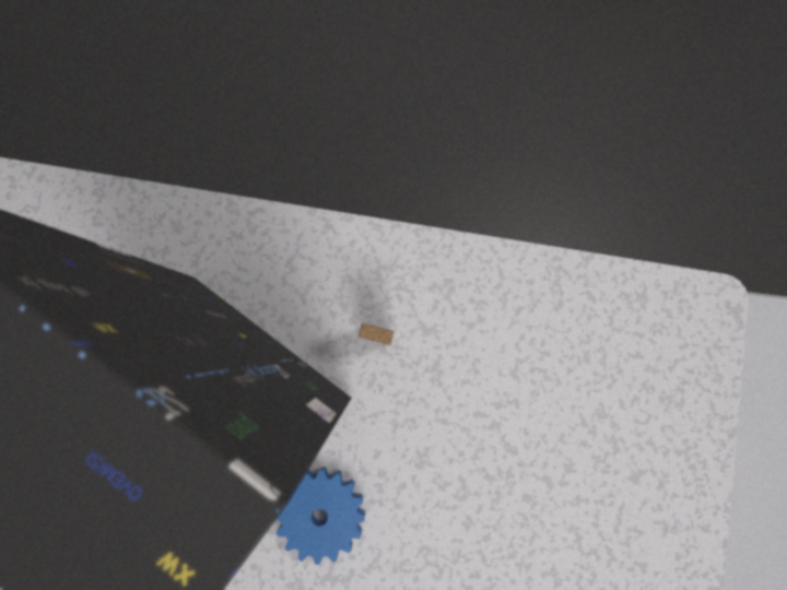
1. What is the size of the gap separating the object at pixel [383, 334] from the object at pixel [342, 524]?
8.3 centimetres.
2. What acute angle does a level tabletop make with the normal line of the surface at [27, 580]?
90°.
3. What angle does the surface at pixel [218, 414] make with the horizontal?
90°.
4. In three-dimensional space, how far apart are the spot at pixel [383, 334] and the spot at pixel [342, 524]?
12.2 centimetres.
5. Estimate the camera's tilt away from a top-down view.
6°.
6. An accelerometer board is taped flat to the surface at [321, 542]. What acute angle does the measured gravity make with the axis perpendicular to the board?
0°.
